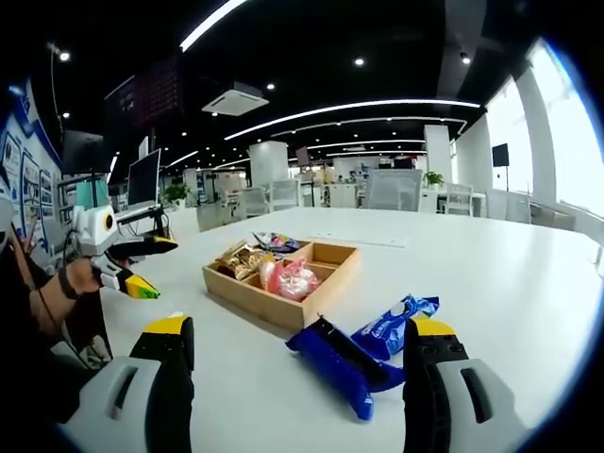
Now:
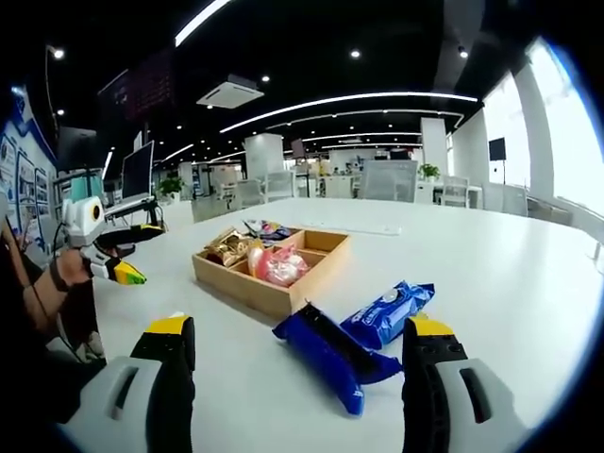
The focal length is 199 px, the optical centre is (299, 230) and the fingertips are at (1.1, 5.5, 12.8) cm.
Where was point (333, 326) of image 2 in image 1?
[345, 338]
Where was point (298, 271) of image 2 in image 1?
[309, 285]
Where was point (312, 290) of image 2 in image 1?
[324, 303]
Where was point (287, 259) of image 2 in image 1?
[298, 273]
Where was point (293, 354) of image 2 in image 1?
[306, 365]
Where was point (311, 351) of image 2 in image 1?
[324, 362]
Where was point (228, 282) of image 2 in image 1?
[241, 295]
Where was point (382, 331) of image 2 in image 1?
[390, 343]
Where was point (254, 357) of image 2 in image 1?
[266, 367]
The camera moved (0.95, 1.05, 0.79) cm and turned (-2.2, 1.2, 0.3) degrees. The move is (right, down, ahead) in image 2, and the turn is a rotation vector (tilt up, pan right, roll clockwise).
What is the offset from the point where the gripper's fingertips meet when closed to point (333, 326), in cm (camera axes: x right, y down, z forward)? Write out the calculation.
Match in image 1: (345, 338)
Lens distortion: too large to triangulate
Depth by eye ≈ 14.0 cm
Right of the camera ≈ 2.7 cm
Down from the camera ≈ 7.4 cm
Offset = (right, down, depth) − fingertips = (2.7, 7.4, 14.0) − (1.1, 5.5, 12.8) = (1.6, 1.9, 1.2) cm
Would closing now pinch that exact spot? no
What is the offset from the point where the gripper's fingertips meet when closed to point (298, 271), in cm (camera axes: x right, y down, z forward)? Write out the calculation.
Match in image 1: (309, 285)
Lens distortion: small
With the camera's turn undone = (309, 285) rotated by (2.2, -1.2, -0.3) degrees = (305, 277)
Shift in x = 305 − 298 = 7 px, too small to triangulate
Depth by eye ≈ 24.3 cm
Right of the camera = (x − centre x) × depth / focal length = (298 − 299) × 24.3 / 199 = -0.1 cm
Down from the camera = (y − centre y) × depth / focal length = (271 − 230) × 24.3 / 199 = 5.0 cm
Offset = (right, down, depth) − fingertips = (-0.1, 5.0, 24.3) − (1.1, 5.5, 12.8) = (-1.2, -0.5, 11.5) cm
Would closing now pinch that exact spot? no
